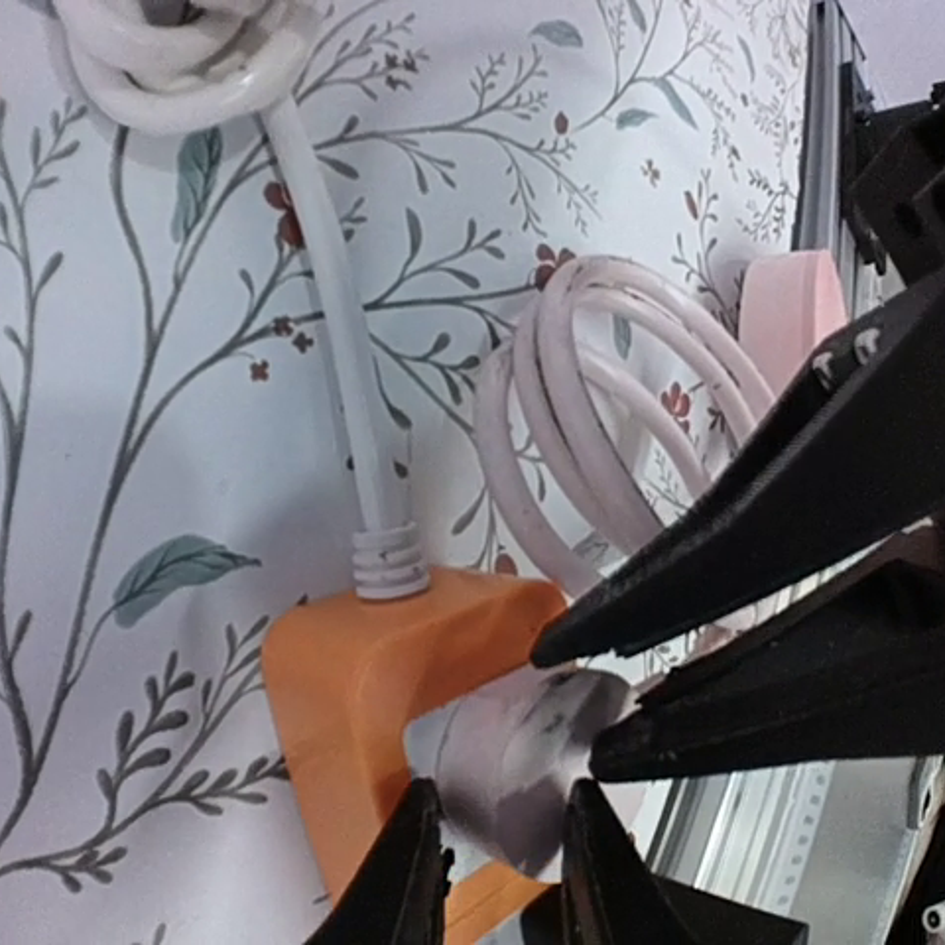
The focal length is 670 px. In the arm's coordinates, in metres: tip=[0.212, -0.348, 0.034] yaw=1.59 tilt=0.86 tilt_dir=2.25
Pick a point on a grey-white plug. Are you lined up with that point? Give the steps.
Grey-white plug: at (510, 756)
Spot straight below the gripper: (503, 809)
Gap right in the picture ~ -0.003 m
Gap up in the picture ~ 0.011 m
Picture right, in the arm's axes = (cos(yaw), sin(yaw)) = (cos(1.59), sin(1.59)) = (-0.019, 1.000)
Picture up, in the arm's axes = (-sin(yaw), cos(yaw)) = (-1.000, -0.019)
Move = gap right * picture right + gap up * picture up = -0.003 * (-0.019, 1.000) + 0.011 * (-1.000, -0.019) = (-0.011, -0.003) m
New position = tip + move = (0.212, -0.348) + (-0.011, -0.003) = (0.201, -0.351) m
Length of the move = sqrt((-0.011)**2 + (-0.003)**2) = 0.011 m
Lined up (within 0.02 m)? 0.011 < 0.02, so yes
